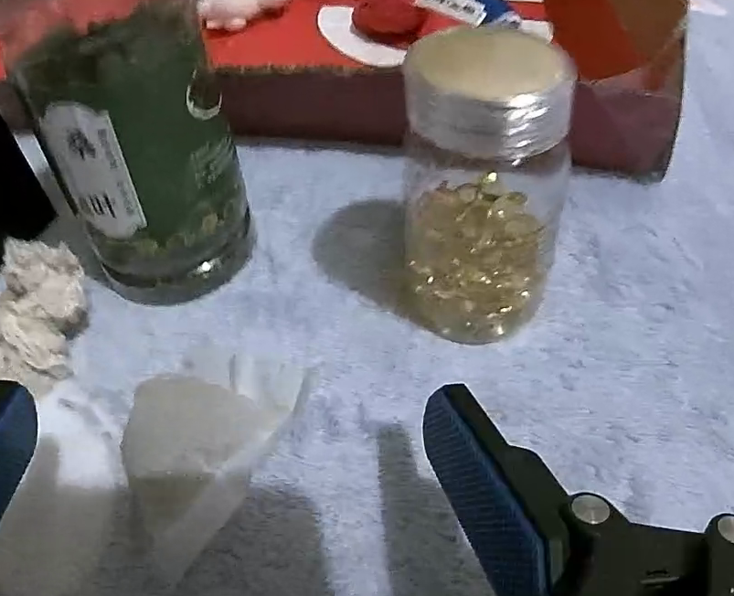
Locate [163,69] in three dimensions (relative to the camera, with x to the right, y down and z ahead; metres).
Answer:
(-0.049, -0.057, 0.125)

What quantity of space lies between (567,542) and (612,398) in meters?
0.08

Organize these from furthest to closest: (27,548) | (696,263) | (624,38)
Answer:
(624,38), (696,263), (27,548)

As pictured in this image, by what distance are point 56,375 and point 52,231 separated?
79 mm

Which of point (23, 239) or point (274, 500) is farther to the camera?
point (23, 239)

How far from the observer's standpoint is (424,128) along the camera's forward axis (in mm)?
123

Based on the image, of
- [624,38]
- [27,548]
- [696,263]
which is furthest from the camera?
[624,38]

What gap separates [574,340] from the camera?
16.1 cm

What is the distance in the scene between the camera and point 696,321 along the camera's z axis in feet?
0.53

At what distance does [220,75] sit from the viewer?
193mm

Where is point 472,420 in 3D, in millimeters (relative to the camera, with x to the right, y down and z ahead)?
(21, 24, 107)

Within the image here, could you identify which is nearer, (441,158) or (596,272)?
(441,158)

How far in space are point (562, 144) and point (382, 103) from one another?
0.09 metres

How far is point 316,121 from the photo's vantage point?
212 mm

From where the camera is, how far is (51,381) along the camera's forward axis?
155mm

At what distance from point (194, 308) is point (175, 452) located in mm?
51

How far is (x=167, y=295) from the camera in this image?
175mm

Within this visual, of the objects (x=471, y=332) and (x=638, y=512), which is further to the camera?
(x=471, y=332)

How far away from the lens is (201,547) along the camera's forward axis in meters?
0.13

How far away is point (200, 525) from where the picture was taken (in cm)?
13.1

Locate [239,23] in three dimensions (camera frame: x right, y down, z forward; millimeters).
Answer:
(-67, -155, 286)

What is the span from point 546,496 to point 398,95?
148mm

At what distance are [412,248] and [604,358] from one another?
66mm
